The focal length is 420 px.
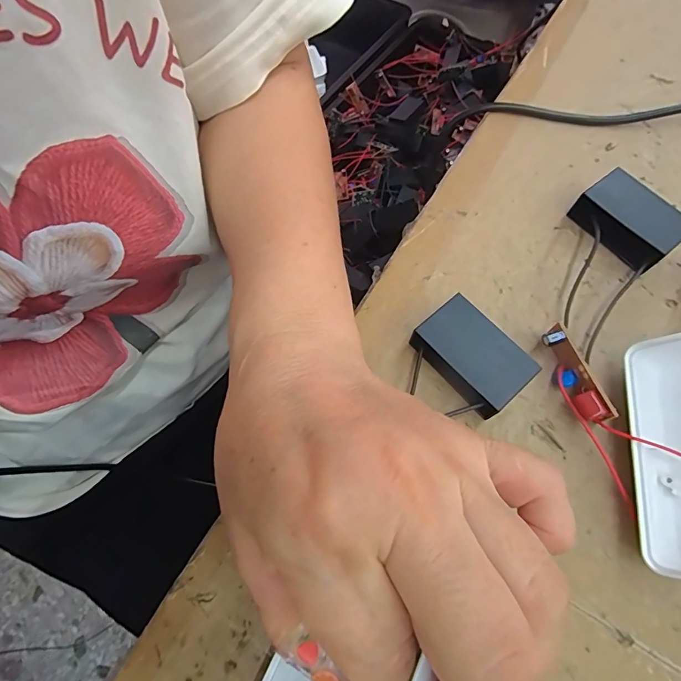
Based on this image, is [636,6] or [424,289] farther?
[636,6]

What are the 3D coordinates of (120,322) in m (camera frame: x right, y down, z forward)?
(-0.133, -0.011, 0.255)

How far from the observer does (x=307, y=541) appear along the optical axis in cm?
9.4

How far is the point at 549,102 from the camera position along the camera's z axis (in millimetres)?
263

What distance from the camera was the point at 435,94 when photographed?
68.0 cm

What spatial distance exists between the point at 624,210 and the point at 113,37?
0.236 metres

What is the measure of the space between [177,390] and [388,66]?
627 mm

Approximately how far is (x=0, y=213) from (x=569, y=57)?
1.115 ft

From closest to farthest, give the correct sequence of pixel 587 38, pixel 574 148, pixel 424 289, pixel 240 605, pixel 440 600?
pixel 440 600 → pixel 240 605 → pixel 424 289 → pixel 574 148 → pixel 587 38

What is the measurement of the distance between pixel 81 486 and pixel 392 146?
52.2cm

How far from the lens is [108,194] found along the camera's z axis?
175 millimetres

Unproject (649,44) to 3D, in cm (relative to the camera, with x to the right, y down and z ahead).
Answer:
(21.2, -20.2, 28.7)

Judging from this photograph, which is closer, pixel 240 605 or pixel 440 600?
pixel 440 600

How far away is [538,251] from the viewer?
219 millimetres

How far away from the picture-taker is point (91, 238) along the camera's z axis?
181 millimetres

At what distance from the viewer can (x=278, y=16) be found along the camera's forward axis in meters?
0.193

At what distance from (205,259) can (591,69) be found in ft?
0.919

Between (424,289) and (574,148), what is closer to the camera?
(424,289)

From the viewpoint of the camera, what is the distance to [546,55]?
0.281m

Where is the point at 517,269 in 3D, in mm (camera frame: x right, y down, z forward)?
(91, -37, 216)

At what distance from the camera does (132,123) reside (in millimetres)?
171

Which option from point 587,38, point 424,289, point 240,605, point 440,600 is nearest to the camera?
point 440,600

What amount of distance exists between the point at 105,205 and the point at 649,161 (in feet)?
0.961
